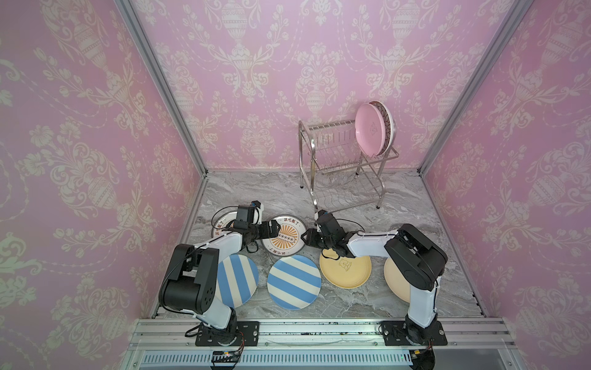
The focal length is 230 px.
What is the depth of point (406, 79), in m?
0.89
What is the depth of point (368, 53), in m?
0.83
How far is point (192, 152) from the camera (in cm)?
114.3
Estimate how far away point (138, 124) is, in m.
0.79
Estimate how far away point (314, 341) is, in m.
0.74
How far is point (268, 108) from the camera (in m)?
0.99
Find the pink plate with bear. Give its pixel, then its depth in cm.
(365, 122), 90.5 cm
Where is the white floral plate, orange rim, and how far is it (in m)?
(389, 121), 0.767 m
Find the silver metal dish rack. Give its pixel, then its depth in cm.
(340, 177), 121.1 cm
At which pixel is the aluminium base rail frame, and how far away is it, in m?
(281, 345), 0.736 m
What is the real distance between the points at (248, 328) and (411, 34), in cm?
113.1
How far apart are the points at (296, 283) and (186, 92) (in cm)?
88.4
